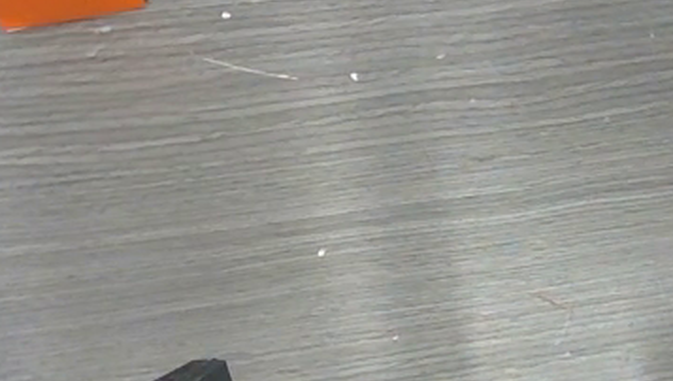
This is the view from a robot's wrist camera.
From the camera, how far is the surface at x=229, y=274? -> 33.5 cm
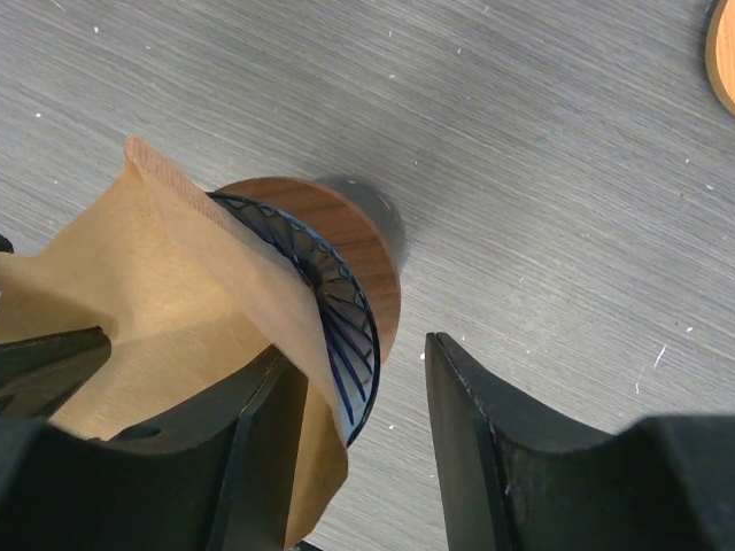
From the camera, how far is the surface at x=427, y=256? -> 33.0 cm
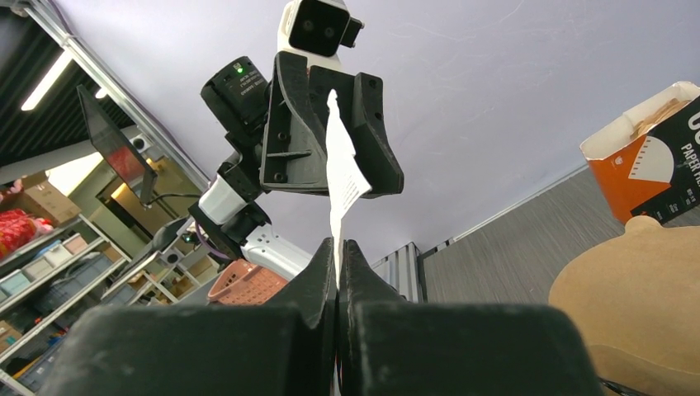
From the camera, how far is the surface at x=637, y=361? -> 15.6 cm
